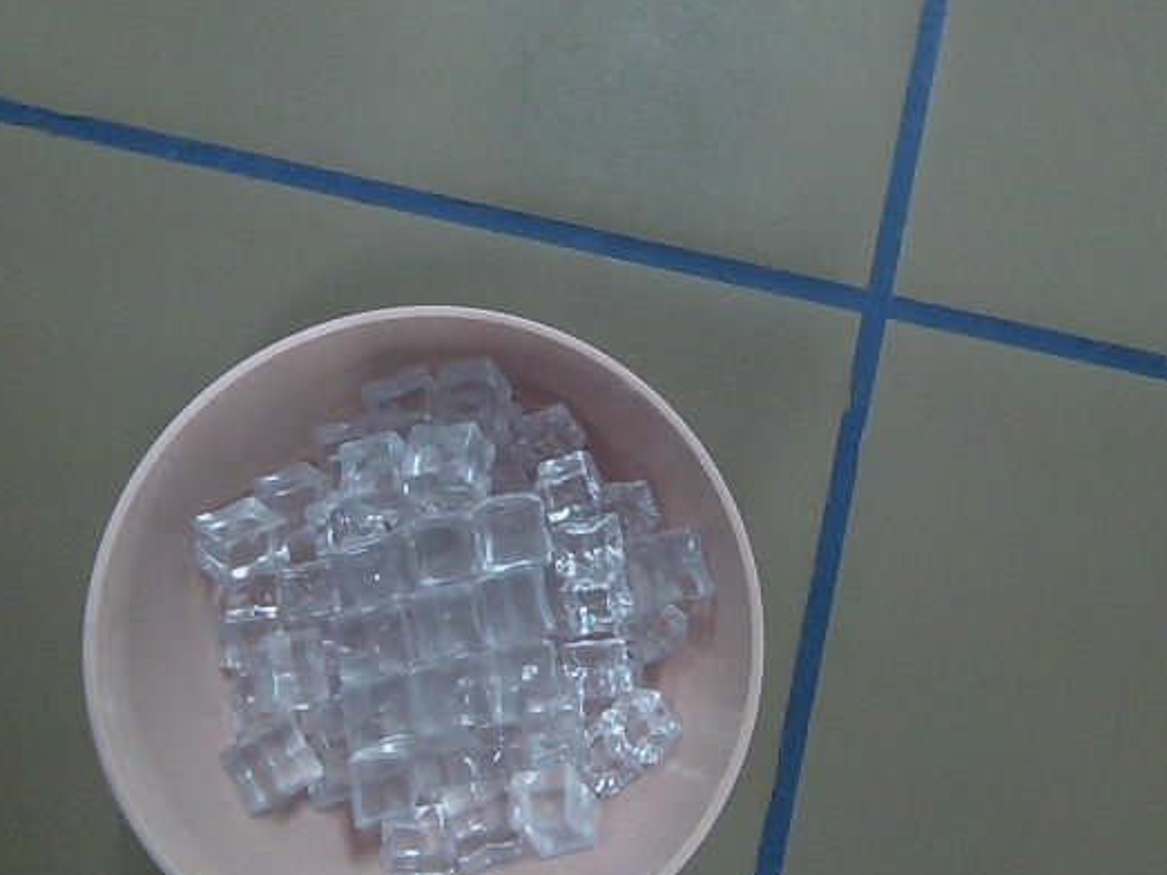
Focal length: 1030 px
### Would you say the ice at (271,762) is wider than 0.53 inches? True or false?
true

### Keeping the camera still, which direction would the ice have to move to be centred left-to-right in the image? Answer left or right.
right

